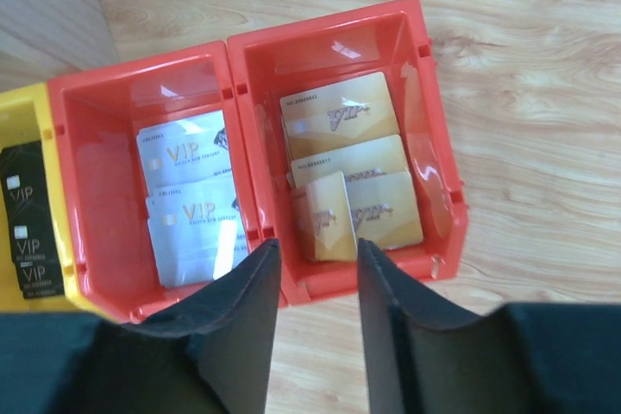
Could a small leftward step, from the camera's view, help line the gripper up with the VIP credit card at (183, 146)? yes
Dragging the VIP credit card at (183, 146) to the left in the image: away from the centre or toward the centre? away from the centre
